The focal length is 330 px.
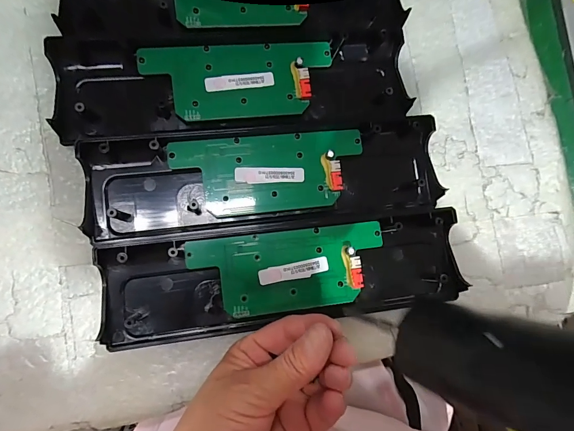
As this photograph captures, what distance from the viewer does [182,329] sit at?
0.220 m

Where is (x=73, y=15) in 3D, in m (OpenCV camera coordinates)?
(-0.147, -0.137, 0.221)

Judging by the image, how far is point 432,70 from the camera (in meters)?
0.277

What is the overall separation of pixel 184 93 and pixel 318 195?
0.388 ft

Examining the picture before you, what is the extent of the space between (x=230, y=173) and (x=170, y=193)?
44mm

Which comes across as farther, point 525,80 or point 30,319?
point 525,80

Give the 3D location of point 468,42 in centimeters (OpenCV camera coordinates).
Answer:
(14.9, -14.3, 28.4)

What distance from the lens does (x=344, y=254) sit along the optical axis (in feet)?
0.779

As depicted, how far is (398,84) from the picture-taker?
26.2cm

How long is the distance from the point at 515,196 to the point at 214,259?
24.5 centimetres

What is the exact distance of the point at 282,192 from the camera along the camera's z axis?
0.774 feet

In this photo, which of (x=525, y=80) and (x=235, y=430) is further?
(x=525, y=80)

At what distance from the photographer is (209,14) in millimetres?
237

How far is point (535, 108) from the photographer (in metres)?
0.290

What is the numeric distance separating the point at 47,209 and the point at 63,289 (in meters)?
0.055

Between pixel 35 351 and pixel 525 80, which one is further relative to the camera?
pixel 525 80

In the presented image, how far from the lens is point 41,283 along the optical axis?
211mm

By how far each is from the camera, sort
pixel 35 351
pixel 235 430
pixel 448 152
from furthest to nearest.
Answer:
pixel 448 152 > pixel 35 351 > pixel 235 430

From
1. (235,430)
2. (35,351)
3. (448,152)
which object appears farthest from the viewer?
(448,152)

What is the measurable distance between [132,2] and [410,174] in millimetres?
241

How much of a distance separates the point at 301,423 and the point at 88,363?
5.54 inches

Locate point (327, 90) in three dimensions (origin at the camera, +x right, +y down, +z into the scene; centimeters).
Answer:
(3.0, -9.5, 25.6)

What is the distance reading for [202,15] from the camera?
0.776 ft
